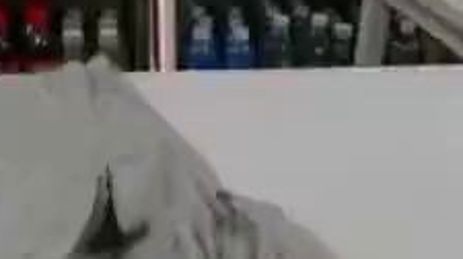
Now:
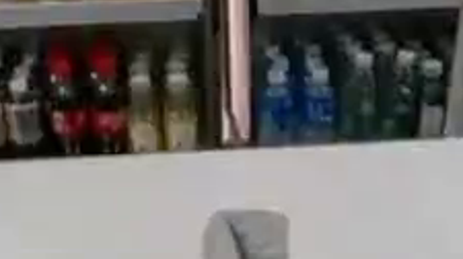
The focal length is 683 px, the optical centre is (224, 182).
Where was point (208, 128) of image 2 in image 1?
hidden
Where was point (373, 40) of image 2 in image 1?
[290, 5]
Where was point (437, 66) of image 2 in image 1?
[347, 29]
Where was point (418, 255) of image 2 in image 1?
[300, 144]
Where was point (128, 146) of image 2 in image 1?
hidden
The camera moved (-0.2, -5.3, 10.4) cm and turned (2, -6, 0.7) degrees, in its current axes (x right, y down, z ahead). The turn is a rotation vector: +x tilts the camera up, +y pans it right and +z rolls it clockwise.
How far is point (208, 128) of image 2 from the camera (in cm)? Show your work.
Match in image 1: hidden, so can't triangulate
Estimated depth: about 130.1 cm
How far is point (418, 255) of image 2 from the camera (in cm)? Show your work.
Match in image 1: (300, 144)
Lens distortion: small
Corrected for the turn = (300, 144) rotated by (-2, 6, -0.7) degrees = (373, 166)
Shift in y = 166 - 255 = -89 px
Pixels from centre = 166 - 182 = -16 px
Depth = (focal length * move down - pixels from centre * move ahead) / shift = (683 * (-5.3) - (-16) * 10.4) / (-89) = (-3619.9 - (-166.4)) / (-89) = -3453.5 / (-89) = 38.8 cm
